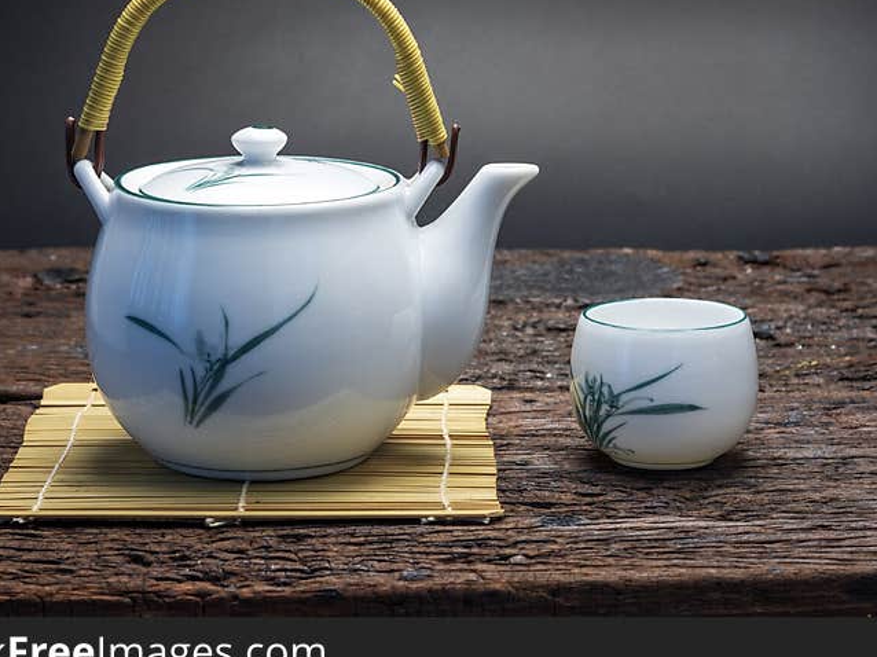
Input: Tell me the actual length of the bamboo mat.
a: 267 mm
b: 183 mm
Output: b: 183 mm
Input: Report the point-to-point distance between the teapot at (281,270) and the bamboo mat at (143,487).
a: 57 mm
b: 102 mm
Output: b: 102 mm
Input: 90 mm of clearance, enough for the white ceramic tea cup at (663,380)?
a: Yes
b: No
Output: a: Yes
